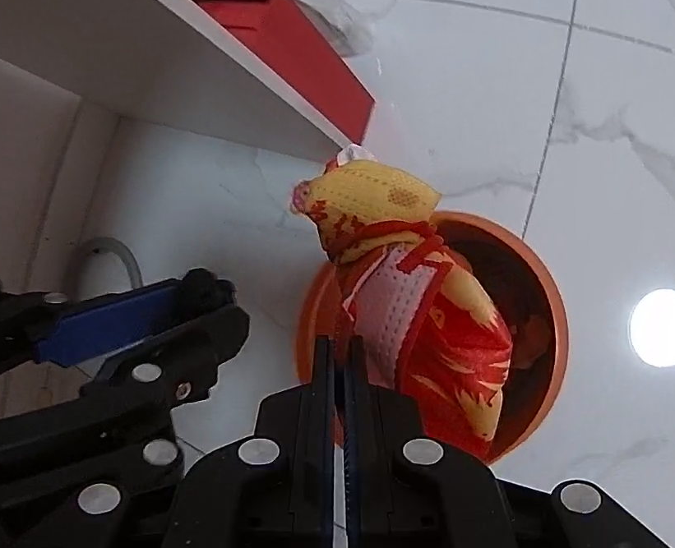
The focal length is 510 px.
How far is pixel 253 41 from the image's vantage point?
1.379ft

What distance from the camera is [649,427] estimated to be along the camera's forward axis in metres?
0.535

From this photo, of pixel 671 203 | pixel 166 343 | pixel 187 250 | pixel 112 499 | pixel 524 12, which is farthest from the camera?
pixel 187 250

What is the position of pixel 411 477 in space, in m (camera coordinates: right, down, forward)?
(0.012, 0.034, 0.080)

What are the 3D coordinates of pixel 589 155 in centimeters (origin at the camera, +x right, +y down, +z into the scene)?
(32.9, -14.7, 58.9)

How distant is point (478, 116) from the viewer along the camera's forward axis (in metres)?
0.647

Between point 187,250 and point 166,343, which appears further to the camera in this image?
point 187,250

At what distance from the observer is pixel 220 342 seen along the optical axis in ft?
0.476

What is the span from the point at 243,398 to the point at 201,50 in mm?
531

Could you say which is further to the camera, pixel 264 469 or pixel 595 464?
pixel 595 464

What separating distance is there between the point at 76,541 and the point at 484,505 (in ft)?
0.200

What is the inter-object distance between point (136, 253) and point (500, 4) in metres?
0.721

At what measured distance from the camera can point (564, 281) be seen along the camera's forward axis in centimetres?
59.4

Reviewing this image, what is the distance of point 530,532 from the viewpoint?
68mm

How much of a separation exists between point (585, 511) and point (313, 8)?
22.38 inches

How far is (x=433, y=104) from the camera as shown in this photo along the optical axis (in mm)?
672

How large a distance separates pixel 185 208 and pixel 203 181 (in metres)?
0.054

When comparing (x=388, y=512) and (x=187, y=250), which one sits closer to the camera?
(x=388, y=512)

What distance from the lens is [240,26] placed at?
432 millimetres

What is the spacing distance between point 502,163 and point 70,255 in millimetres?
791

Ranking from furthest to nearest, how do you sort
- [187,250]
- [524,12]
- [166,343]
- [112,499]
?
[187,250] → [524,12] → [166,343] → [112,499]

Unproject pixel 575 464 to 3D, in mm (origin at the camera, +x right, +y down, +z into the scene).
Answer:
(302, 250, 568)

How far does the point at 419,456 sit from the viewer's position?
82 millimetres
